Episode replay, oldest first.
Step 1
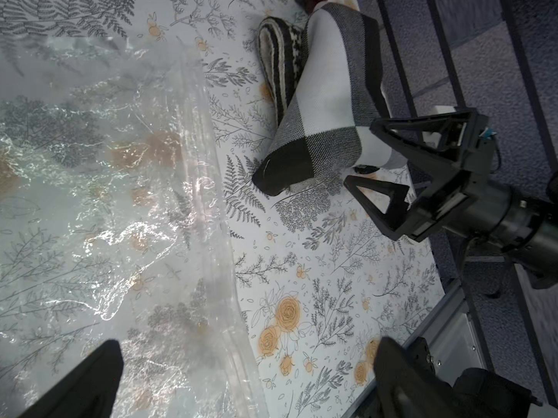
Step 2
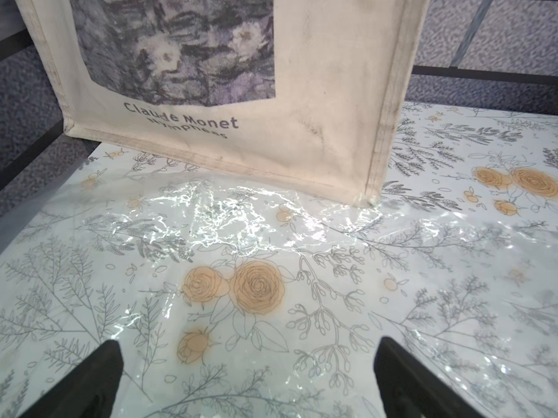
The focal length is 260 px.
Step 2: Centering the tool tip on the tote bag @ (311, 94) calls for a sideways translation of 5 centimetres right.
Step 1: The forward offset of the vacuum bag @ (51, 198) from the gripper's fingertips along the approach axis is 14 centimetres.
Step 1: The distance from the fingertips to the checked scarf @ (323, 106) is 28 centimetres.
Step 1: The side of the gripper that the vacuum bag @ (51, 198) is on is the left.
